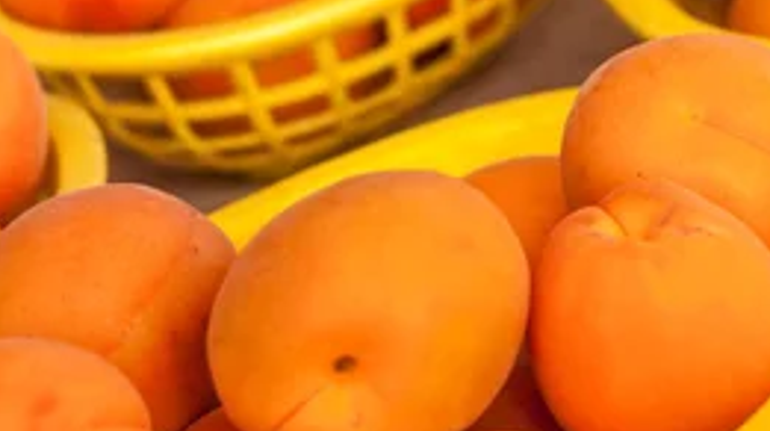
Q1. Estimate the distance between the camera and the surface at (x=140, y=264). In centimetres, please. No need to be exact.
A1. 57 cm from the camera.

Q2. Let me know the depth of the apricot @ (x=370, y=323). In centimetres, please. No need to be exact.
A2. The camera is 54 cm from the apricot @ (x=370, y=323).

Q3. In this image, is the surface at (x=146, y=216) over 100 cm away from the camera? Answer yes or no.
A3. No.

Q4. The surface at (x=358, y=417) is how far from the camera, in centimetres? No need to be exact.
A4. About 54 cm from the camera.

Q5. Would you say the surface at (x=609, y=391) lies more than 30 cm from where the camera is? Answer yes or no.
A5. Yes.

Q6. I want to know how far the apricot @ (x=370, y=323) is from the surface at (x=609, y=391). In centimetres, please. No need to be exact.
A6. roughly 4 cm

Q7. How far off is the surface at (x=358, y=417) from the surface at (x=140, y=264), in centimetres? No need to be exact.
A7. The distance is about 6 cm.

